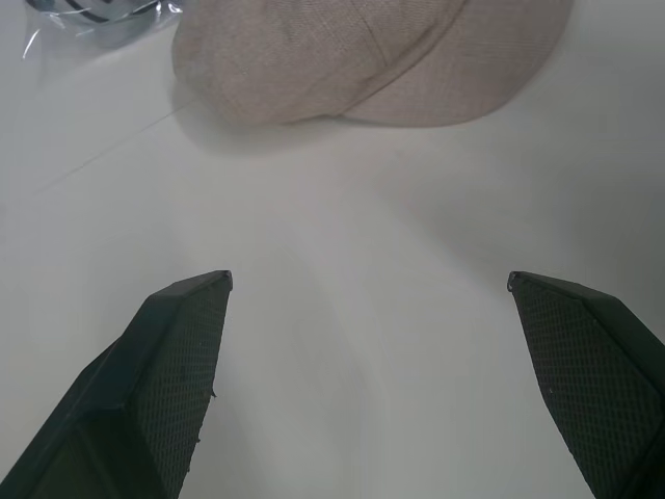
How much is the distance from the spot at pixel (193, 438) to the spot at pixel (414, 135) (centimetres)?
about 21.4 centimetres
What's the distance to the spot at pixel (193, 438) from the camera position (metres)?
about 0.076 metres
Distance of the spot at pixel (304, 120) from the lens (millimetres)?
about 267 millimetres
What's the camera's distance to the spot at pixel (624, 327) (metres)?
about 0.068 metres
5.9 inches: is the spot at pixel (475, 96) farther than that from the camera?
yep
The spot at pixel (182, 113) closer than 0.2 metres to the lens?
nope
